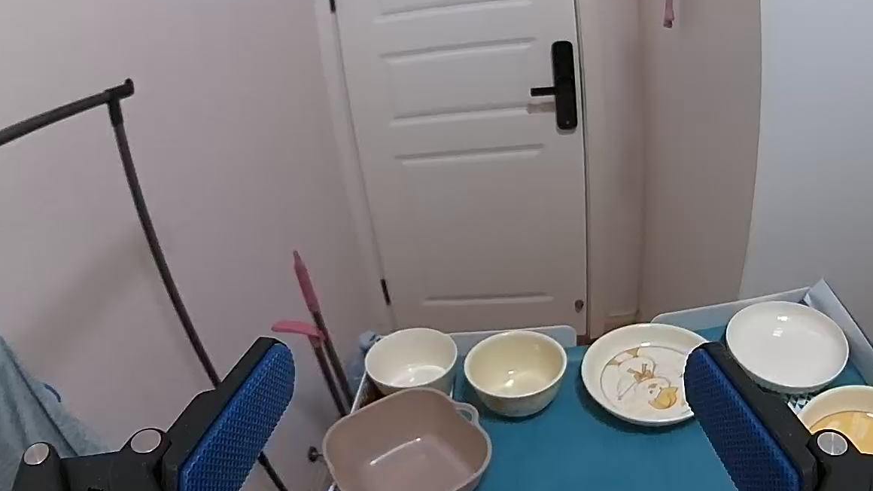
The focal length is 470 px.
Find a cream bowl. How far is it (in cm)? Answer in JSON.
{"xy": [515, 373], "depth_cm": 58.7}
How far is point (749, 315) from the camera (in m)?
0.610
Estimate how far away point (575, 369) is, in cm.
63.1
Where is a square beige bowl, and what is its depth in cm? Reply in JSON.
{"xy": [406, 455], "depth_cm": 48.9}
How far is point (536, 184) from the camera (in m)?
1.463
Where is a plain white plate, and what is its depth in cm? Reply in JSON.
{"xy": [787, 346], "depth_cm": 55.9}
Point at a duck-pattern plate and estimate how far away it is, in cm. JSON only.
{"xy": [646, 373], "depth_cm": 57.7}
